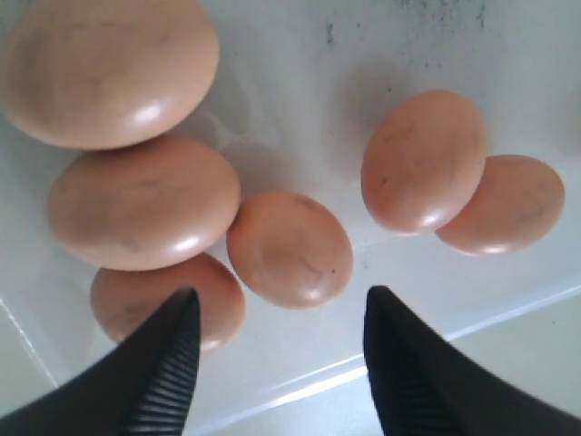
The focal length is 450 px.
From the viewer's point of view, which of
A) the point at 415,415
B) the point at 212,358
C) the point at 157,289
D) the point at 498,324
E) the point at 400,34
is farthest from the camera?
the point at 498,324

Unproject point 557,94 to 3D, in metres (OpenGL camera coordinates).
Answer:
(0.128, 0.050, -0.215)

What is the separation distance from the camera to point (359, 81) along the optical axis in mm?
177

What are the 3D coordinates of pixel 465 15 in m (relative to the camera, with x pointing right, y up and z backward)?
(0.070, 0.072, -0.179)

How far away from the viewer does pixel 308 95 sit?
0.173 m

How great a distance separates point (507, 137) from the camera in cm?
21.7

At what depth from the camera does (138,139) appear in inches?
4.78

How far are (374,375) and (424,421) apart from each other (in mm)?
34

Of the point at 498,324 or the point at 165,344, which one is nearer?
the point at 165,344

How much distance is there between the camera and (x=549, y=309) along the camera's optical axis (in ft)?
0.999

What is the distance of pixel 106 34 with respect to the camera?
105 mm

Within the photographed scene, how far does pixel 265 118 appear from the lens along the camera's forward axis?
17.2 cm

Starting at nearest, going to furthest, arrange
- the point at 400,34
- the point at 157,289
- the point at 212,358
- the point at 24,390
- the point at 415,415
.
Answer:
the point at 415,415 < the point at 157,289 < the point at 400,34 < the point at 24,390 < the point at 212,358

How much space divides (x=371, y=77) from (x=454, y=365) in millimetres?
125

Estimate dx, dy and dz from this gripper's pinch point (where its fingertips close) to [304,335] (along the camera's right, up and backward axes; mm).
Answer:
(9, -42, -122)

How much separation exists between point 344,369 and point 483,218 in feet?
0.441

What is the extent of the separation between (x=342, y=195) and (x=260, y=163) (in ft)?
0.143

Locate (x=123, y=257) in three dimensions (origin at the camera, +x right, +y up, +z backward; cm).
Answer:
(-4.8, -1.7, -13.1)

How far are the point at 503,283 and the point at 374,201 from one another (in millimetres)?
150

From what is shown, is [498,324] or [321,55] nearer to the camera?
[321,55]

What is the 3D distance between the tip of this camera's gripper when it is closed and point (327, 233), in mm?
47

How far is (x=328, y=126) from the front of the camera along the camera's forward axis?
182 millimetres

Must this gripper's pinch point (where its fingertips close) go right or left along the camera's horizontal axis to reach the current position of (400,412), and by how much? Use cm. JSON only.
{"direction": "right", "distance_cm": 2.3}

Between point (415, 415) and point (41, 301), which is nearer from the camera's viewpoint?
point (415, 415)

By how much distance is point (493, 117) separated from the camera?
0.684 feet

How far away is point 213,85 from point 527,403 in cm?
13.2

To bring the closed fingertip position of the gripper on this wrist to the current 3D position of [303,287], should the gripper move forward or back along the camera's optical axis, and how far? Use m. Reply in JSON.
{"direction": "forward", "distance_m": 0.037}
